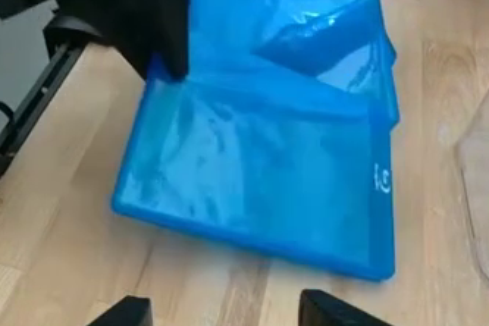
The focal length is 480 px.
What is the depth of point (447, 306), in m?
0.282
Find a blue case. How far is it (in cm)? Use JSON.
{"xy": [256, 169], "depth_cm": 29.9}
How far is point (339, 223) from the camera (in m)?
0.294
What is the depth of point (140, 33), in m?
0.284
